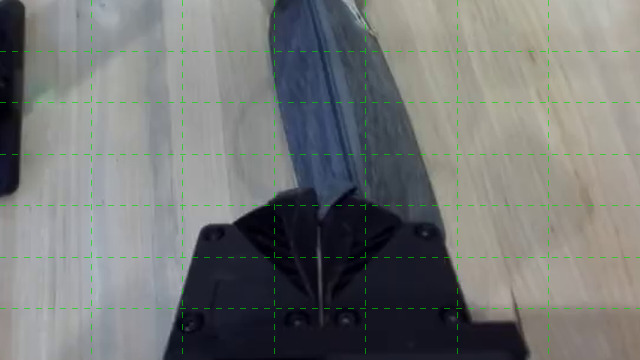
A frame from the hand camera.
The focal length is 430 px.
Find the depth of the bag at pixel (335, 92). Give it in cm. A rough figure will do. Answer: 23
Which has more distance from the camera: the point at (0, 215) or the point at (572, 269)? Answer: point at (0, 215)
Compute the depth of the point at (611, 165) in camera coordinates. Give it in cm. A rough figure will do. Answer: 28
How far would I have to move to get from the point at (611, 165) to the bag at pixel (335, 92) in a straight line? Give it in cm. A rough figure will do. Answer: 19
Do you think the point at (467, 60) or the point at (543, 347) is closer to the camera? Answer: point at (543, 347)
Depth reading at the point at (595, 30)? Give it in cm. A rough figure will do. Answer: 30
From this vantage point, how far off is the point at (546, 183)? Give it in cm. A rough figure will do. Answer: 28
